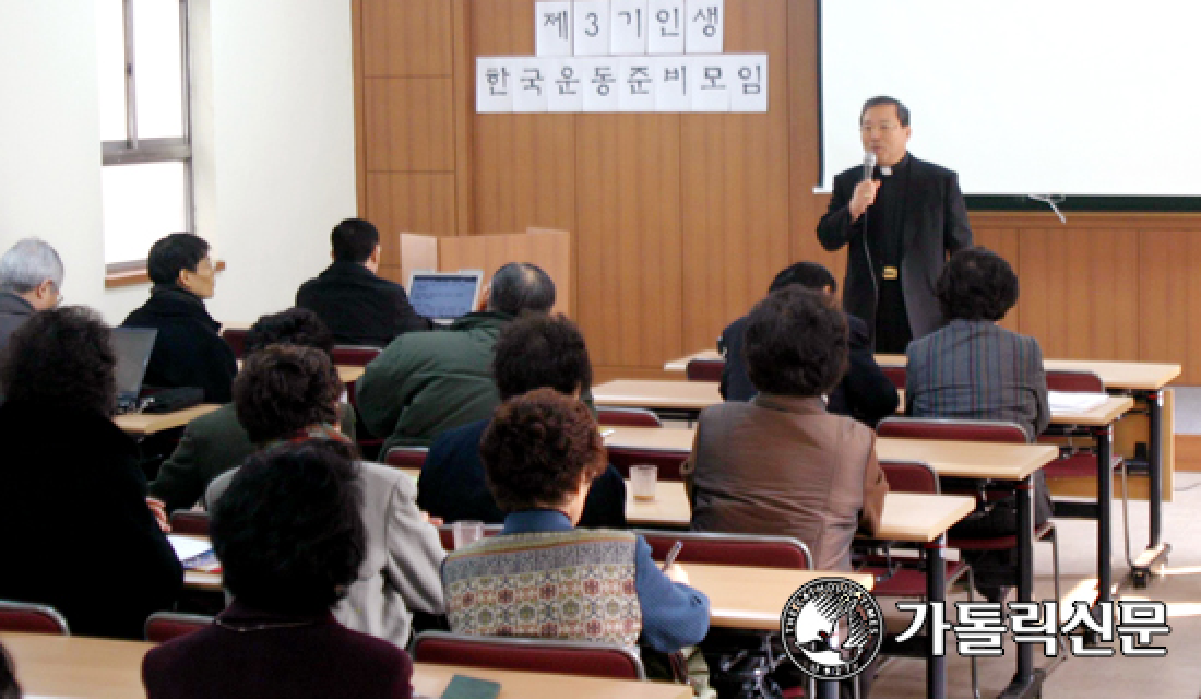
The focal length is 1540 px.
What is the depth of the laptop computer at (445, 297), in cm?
720.7
